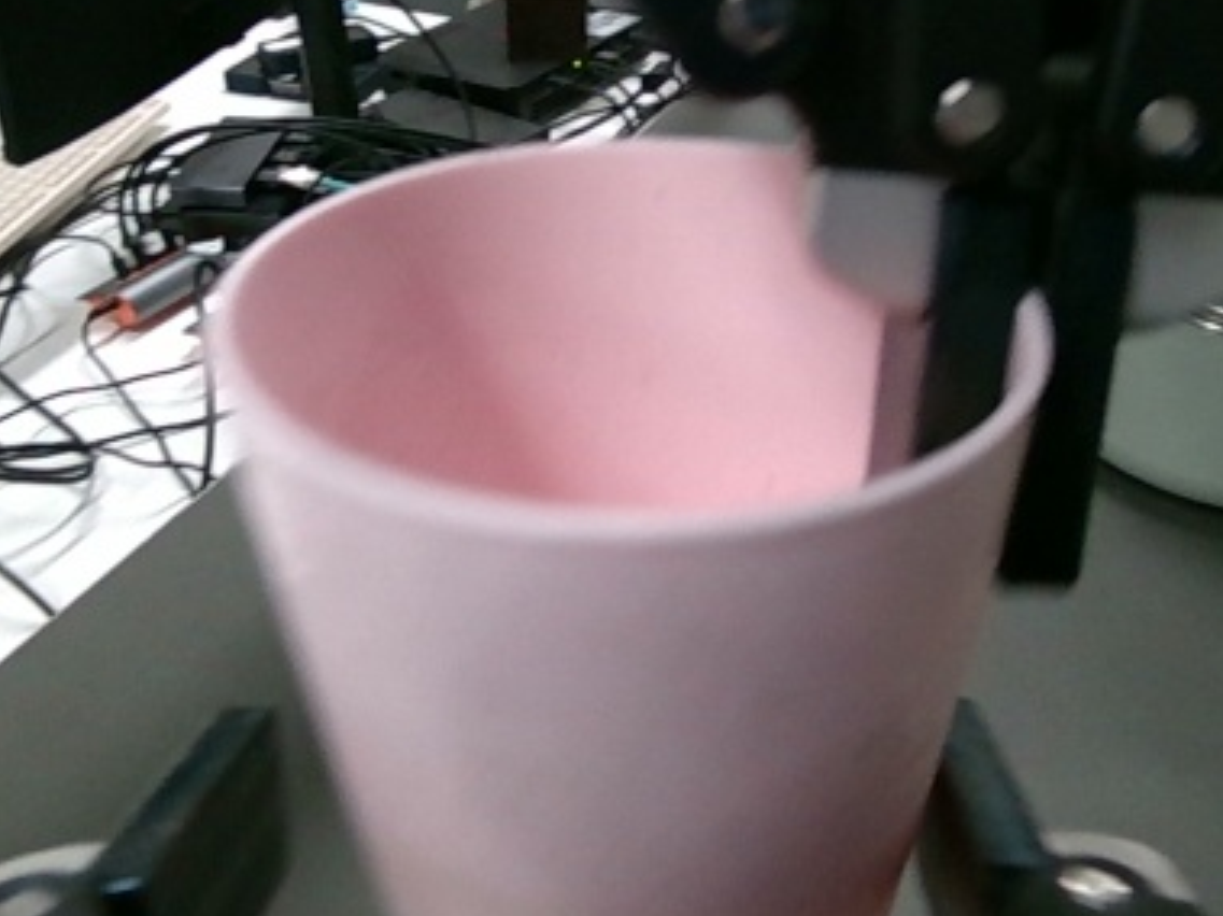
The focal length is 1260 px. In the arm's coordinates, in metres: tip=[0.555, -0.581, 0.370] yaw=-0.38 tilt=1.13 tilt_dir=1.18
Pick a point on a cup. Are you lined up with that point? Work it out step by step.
Cup: pixel (627, 656)
Going straight down, the gripper lands at: (599, 796)
Gap right in the picture ≈ 0.006 m
Gap up in the picture ≈ -0.047 m, ignoring height (the point only appears above the landing spot because of the viewpoint)
Picture right, in the arm's axes = (cos(yaw), sin(yaw)) = (cos(-0.38), sin(-0.38)) = (0.929, -0.371)
Picture up, in the arm's axes = (-sin(yaw), cos(yaw)) = (0.371, 0.929)
Move = gap right × picture right + gap up × picture up = 0.006 × (0.929, -0.371) + (-0.047) × (0.371, 0.929) = (-0.012, -0.046) m
Target = tip + move = (0.555, -0.581) + (-0.012, -0.046) = (0.543, -0.627) m
Length of the move = √((-0.012)² + (-0.046)²) = 0.048 m
Lined up (within 0.02 m)? 0.048 ≥ 0.02, so no
